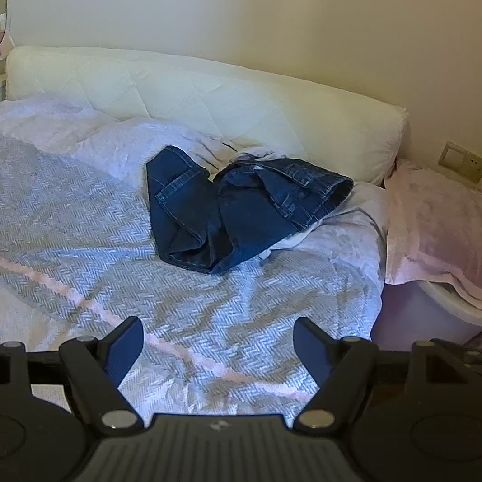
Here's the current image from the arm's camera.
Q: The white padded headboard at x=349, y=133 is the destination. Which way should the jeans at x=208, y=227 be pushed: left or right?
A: right
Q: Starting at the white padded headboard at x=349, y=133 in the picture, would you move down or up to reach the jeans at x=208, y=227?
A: down
